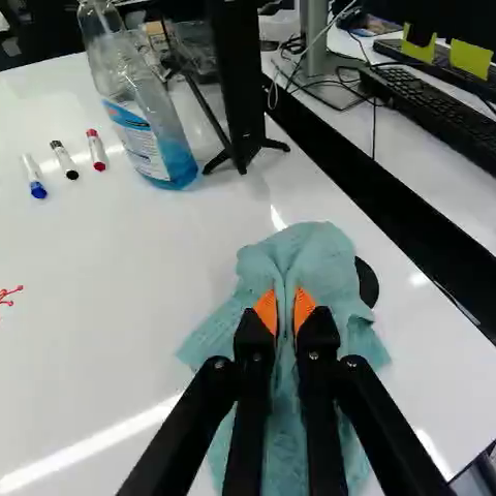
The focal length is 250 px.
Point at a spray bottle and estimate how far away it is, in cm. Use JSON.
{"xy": [155, 134], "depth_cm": 30.4}
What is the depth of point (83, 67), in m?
0.665
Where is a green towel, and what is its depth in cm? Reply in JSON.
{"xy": [315, 258], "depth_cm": 20.1}
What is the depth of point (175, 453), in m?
0.086
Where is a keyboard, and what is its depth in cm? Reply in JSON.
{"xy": [470, 128], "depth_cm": 41.7}
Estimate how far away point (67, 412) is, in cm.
21.3
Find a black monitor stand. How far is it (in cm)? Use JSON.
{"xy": [241, 114], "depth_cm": 28.7}
